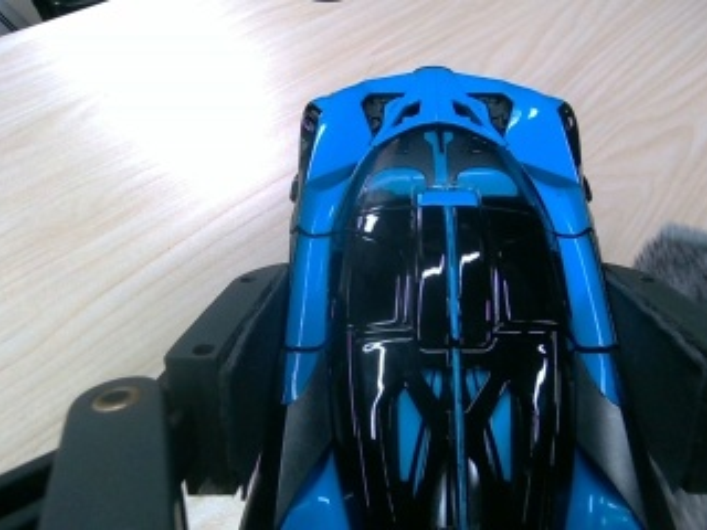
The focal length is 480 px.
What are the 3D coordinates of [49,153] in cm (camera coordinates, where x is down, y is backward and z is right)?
(-6.0, -27.3, -16.3)

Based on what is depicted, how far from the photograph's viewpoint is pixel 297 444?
75mm

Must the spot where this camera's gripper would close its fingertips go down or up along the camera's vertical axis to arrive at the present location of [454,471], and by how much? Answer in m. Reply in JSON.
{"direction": "down", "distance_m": 0.024}

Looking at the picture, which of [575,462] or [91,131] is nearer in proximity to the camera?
[575,462]

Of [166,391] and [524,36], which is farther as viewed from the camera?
[524,36]

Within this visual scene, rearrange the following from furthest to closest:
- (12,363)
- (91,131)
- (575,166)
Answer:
(91,131)
(12,363)
(575,166)

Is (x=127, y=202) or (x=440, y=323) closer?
(x=440, y=323)

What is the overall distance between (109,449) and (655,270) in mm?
127

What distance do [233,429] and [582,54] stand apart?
13.72 inches

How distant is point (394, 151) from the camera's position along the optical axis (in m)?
0.10

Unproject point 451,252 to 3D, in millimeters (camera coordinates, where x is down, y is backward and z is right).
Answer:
(-2, -84, 18)

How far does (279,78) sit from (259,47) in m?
0.04

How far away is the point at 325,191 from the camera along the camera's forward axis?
96 mm

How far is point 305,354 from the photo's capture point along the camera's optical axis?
0.08 metres

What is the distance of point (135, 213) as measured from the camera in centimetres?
24.8

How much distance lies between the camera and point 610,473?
0.222 feet

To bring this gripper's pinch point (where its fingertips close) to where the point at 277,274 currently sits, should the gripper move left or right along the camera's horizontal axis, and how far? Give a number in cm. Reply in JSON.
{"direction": "left", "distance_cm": 3.4}

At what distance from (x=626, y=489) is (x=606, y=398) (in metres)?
0.01

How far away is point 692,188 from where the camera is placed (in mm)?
247

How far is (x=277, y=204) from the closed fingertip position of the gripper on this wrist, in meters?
0.15

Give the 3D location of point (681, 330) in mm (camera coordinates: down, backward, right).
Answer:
(9, -65, 47)

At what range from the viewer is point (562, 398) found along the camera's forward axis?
0.242 feet

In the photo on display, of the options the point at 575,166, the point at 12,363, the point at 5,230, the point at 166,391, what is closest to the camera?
the point at 166,391

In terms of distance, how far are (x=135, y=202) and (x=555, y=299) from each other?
227mm

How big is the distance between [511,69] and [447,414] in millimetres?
295

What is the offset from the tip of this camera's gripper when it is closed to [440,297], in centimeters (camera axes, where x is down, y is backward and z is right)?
(-0.2, 3.1, -0.5)

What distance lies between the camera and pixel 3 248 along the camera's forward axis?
23.8 cm
